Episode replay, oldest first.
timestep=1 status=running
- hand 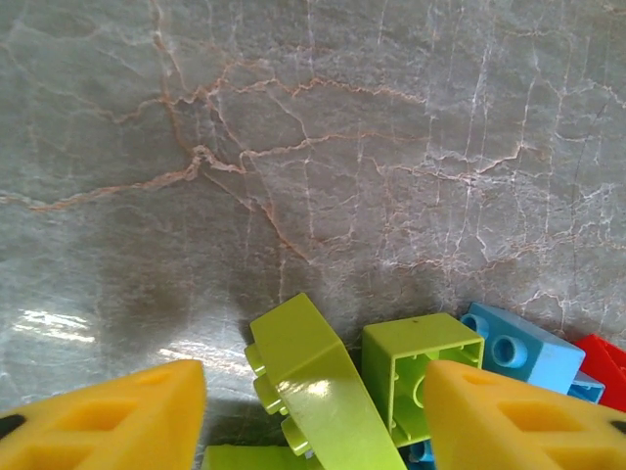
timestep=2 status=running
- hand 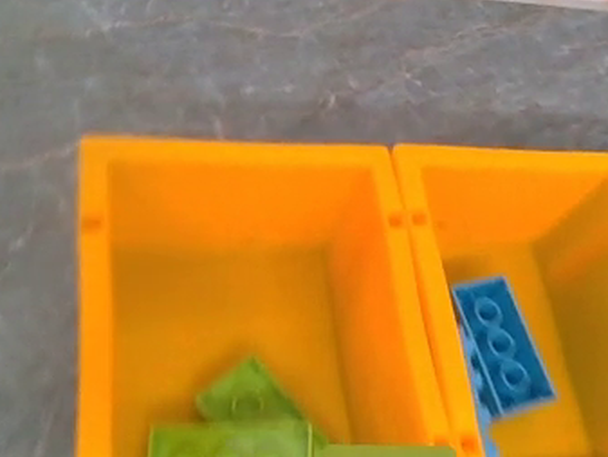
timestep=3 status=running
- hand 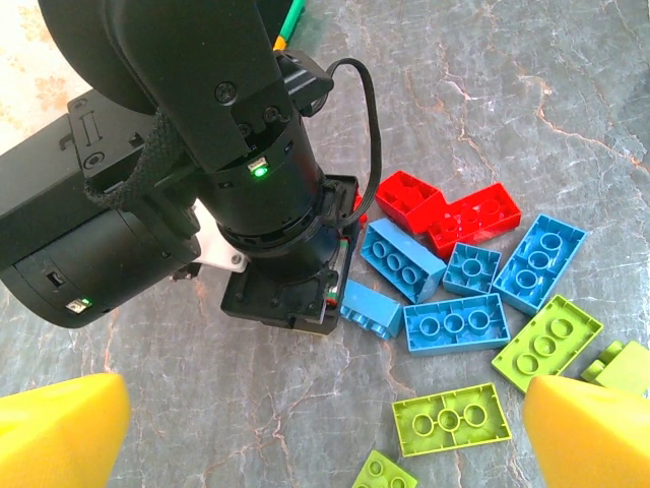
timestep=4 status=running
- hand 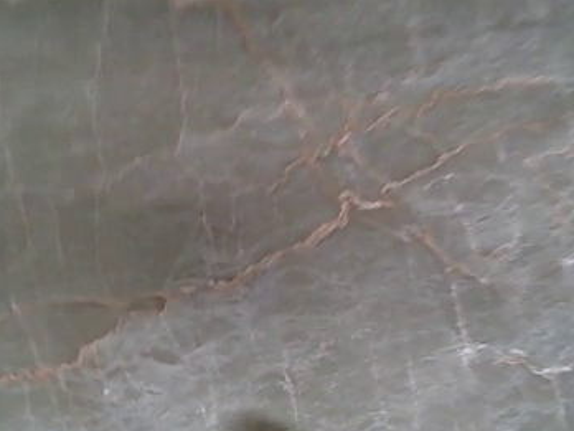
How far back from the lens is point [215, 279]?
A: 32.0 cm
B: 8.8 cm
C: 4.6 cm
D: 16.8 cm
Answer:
D: 16.8 cm
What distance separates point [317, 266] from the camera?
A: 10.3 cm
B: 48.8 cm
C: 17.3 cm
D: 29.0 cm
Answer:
C: 17.3 cm
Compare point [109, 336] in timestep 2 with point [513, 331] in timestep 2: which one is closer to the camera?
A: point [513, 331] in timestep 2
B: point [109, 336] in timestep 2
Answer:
B: point [109, 336] in timestep 2
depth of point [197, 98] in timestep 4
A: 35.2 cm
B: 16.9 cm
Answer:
B: 16.9 cm
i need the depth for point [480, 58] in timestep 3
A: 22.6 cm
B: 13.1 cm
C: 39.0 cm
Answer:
C: 39.0 cm
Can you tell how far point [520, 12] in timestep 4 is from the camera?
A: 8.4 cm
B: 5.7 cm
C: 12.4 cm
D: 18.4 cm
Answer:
D: 18.4 cm
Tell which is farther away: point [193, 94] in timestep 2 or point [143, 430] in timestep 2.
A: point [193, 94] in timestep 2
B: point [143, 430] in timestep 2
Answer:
A: point [193, 94] in timestep 2
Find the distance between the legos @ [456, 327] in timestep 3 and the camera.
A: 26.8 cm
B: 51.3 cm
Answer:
A: 26.8 cm
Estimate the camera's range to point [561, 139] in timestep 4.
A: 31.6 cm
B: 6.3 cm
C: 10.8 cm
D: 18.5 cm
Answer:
D: 18.5 cm
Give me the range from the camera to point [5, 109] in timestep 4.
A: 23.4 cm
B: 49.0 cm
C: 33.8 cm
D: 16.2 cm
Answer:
D: 16.2 cm
